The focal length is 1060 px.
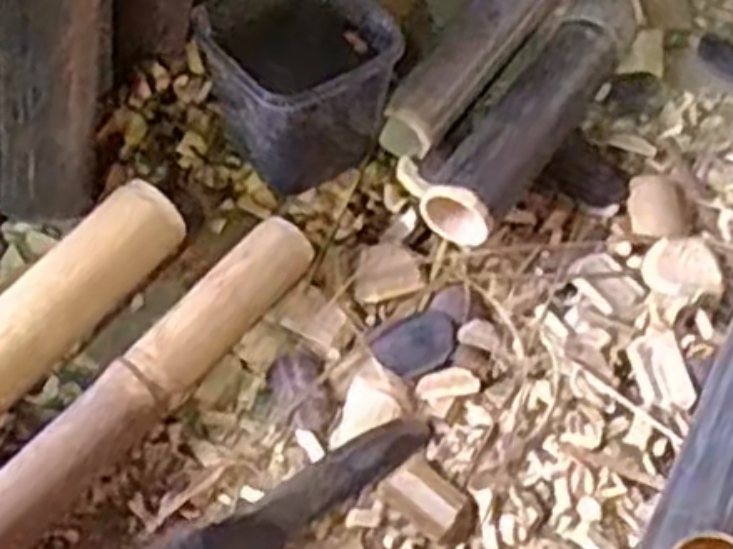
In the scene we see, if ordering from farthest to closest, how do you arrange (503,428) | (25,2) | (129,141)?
(129,141) → (503,428) → (25,2)

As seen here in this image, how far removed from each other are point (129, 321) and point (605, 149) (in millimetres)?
383

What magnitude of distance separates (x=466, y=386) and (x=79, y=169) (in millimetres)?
302

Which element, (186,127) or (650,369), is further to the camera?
(186,127)

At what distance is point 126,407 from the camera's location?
0.64m

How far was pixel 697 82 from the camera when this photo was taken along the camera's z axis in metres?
0.87

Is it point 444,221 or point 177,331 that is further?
point 444,221

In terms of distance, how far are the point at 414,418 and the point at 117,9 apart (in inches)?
14.54

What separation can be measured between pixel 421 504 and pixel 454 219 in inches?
7.86

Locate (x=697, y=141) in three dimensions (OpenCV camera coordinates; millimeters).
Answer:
(259, -105, 846)

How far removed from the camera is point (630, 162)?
82.5 centimetres

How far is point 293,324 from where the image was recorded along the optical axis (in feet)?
2.40

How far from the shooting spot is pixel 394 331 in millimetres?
736

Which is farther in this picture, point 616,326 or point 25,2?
point 616,326

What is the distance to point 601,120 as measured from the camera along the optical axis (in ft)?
2.74

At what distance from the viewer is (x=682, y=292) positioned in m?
0.77

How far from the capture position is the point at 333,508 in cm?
67.6

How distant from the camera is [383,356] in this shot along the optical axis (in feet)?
2.38

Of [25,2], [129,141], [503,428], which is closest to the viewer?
[25,2]

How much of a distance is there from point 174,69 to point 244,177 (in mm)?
108

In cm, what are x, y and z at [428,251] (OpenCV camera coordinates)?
(4.5, -1.7, 77.4)

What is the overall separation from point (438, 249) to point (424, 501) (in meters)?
0.19

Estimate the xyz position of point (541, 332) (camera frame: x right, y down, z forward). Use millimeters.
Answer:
(122, 41, 746)
